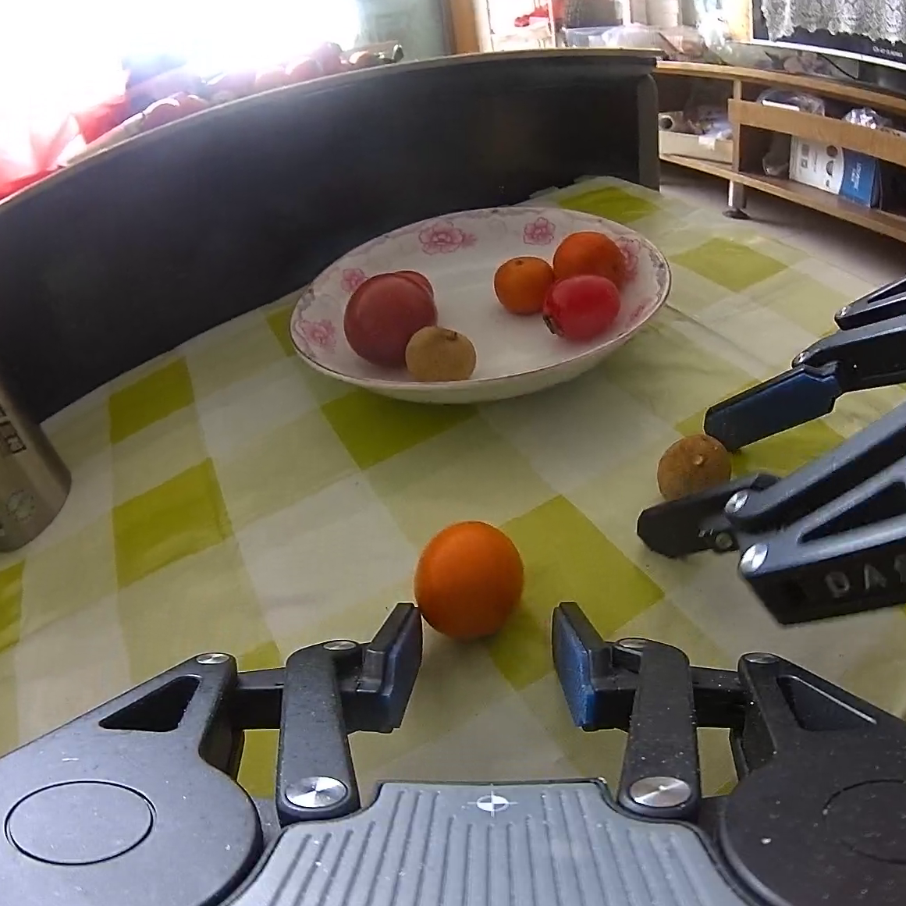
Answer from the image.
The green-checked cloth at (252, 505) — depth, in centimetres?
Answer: 22.3
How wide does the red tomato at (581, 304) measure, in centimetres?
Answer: 3.5
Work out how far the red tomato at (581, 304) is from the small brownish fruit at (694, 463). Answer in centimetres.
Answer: 10.0
